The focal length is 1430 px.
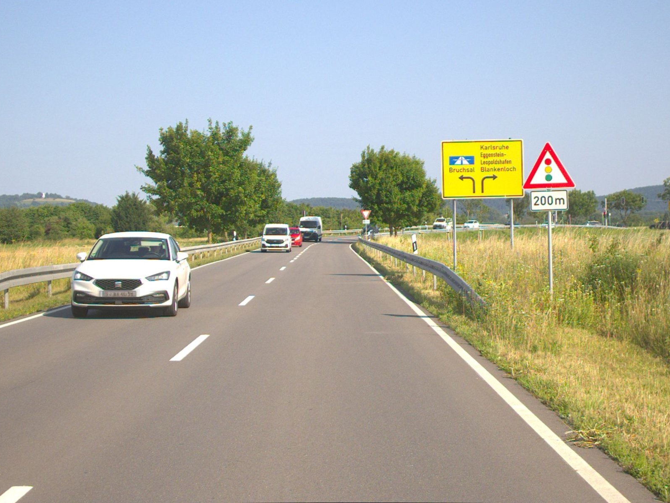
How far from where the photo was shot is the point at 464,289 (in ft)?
89.9

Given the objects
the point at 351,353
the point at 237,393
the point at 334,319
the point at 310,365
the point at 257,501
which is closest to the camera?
the point at 257,501

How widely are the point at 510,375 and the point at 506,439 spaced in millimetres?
4518

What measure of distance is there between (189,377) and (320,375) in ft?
4.45

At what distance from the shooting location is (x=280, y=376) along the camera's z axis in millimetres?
14757

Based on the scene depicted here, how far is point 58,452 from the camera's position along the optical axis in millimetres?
9831

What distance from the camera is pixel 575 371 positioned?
1461cm

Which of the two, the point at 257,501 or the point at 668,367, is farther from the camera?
the point at 668,367

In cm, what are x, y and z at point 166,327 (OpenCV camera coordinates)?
(-256, 115, 2183)

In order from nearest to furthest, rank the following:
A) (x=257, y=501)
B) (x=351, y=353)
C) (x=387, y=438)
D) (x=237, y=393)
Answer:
(x=257, y=501) → (x=387, y=438) → (x=237, y=393) → (x=351, y=353)

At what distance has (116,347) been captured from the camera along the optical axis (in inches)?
722

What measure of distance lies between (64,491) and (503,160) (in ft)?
118

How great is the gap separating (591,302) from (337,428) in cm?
1488

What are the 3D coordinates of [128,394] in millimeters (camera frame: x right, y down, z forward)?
(-1888, 1294, 13138)

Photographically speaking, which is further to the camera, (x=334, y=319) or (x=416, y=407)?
(x=334, y=319)

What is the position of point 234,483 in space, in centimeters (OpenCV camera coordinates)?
(-60, 138, 864)

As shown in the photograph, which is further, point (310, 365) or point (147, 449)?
point (310, 365)

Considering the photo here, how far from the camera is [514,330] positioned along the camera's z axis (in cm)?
1831

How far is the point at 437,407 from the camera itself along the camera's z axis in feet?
40.5

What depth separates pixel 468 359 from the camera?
1672 centimetres

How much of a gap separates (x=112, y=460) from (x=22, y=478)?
2.74 ft

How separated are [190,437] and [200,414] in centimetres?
126

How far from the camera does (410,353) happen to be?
57.4 feet
